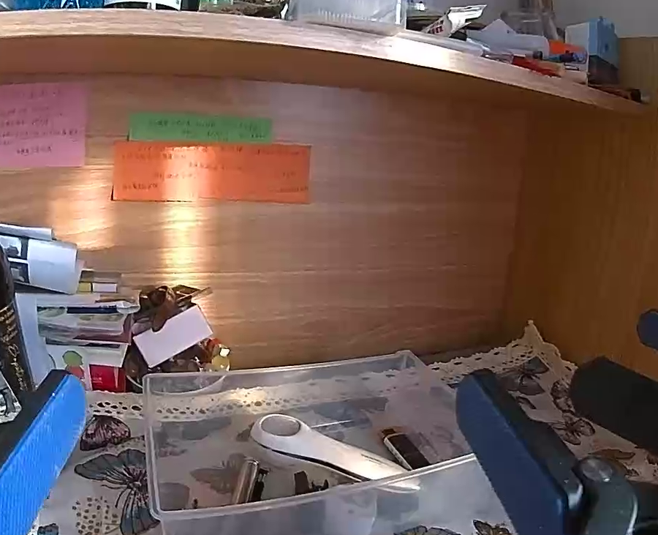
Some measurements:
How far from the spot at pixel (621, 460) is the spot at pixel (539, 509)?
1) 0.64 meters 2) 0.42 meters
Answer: 2
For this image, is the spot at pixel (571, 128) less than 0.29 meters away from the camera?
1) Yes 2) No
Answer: 2
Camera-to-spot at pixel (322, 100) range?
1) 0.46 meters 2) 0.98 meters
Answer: 1
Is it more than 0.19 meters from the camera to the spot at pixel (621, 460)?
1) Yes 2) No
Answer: 1
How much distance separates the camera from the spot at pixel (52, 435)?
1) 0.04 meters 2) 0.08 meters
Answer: 2
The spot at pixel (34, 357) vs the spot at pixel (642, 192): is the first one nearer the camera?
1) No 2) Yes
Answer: 2
